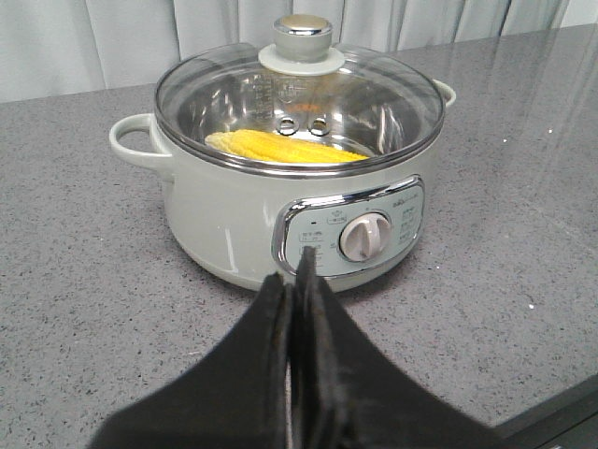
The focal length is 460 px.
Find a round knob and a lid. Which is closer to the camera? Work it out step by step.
Round knob: pixel (366, 234), depth ≈ 31.9 cm
Lid: pixel (244, 97), depth ≈ 44.6 cm
Comparison: 31.9 < 44.6
Closer: round knob
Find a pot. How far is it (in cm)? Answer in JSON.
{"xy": [244, 215], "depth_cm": 31.8}
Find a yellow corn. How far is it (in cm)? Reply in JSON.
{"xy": [252, 144], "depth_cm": 40.9}
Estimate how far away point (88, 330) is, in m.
0.355
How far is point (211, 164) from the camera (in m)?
0.306
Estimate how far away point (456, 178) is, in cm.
53.8
